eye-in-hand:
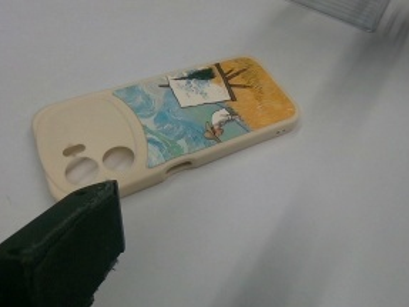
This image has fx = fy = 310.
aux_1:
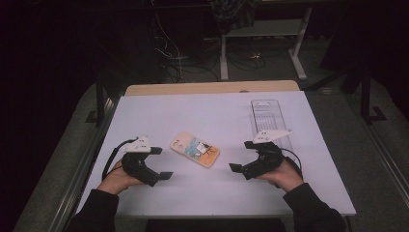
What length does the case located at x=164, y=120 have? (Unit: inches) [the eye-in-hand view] 6.6
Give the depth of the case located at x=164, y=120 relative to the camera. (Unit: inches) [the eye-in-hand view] 8.2
